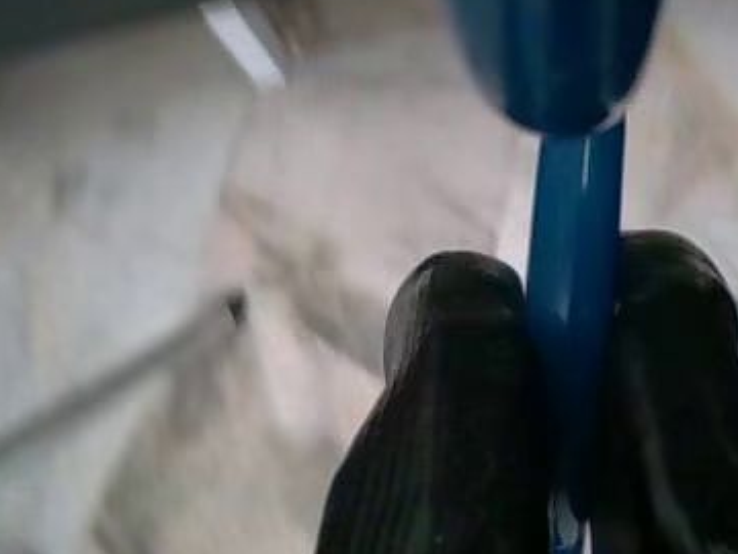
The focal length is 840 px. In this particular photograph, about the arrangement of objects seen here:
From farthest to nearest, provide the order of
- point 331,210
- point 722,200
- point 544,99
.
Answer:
point 331,210 → point 722,200 → point 544,99

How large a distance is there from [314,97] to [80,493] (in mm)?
461

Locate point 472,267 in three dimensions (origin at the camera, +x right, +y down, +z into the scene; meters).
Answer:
(0.011, -0.001, 0.088)

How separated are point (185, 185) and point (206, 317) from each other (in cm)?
18.2

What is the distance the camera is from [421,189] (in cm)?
84.1

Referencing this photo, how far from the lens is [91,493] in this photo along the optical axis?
33.47 inches

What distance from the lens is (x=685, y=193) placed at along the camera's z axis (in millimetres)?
740

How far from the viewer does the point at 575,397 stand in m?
0.078

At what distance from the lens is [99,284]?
3.062ft

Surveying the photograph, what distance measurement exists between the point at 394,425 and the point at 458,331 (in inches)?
0.48

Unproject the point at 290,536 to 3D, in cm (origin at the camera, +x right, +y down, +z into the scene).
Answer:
(-6.7, 22.9, 76.6)

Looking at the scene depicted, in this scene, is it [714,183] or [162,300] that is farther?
[162,300]

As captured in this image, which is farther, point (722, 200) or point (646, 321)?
point (722, 200)

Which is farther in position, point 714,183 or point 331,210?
point 331,210

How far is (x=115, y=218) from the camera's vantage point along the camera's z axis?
0.957 m

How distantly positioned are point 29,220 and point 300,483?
0.459m

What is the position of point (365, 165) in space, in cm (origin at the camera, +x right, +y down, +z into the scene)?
(-0.2, -11.6, 87.4)

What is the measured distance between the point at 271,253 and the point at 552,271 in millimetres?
808

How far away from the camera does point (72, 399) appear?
2.146ft

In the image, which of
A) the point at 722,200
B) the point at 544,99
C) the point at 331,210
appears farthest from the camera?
the point at 331,210

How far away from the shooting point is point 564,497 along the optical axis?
0.081m

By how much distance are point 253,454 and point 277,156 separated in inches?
12.31

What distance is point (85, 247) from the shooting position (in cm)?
95.7
